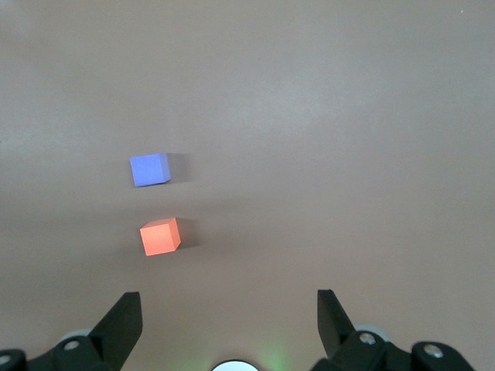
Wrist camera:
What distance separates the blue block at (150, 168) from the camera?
roughly 60.2 centimeters
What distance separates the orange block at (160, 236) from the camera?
roughly 62.4 centimeters
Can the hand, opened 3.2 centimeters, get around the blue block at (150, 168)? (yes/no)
no
